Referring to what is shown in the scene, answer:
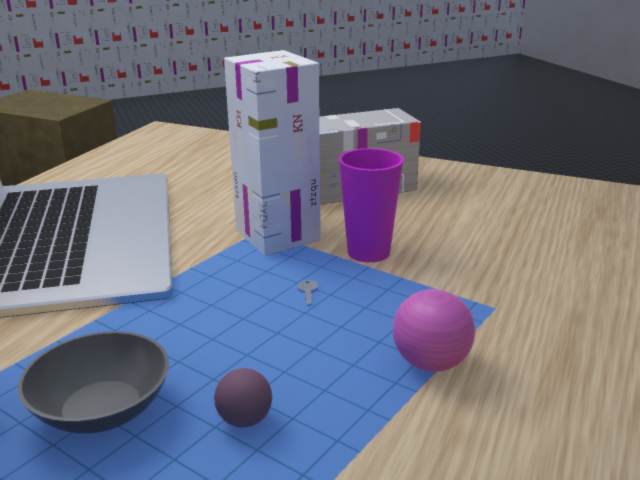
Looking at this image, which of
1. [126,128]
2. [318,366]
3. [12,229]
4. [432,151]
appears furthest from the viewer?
[126,128]

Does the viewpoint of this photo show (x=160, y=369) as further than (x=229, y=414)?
Yes

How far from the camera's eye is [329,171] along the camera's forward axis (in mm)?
877

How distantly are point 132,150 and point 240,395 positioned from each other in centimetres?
67.6

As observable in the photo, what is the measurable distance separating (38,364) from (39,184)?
1.472 ft

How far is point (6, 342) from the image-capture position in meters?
0.627

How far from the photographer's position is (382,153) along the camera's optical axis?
2.466ft

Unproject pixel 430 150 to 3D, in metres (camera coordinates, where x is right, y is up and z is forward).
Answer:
(0.457, 0.370, 2.925)

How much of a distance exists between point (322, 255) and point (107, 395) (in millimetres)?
294

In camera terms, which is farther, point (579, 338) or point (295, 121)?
point (295, 121)

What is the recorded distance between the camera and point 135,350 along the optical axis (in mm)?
573

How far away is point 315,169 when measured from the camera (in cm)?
76.0

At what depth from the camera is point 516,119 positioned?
130.05 inches

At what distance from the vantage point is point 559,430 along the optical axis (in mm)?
519

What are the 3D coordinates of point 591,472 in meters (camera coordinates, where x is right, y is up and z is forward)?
(0.185, -0.158, 0.482)

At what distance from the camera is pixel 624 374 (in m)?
0.578

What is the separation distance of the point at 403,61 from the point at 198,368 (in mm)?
3934
